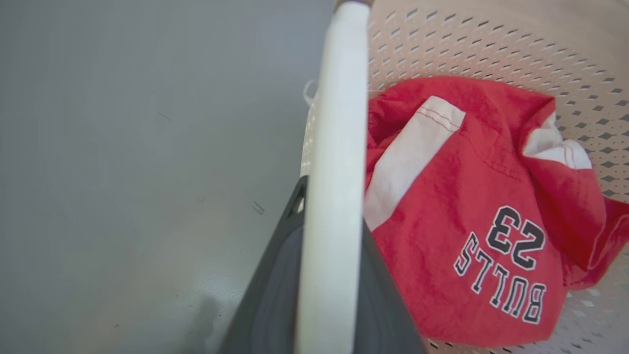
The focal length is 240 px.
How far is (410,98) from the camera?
162 millimetres
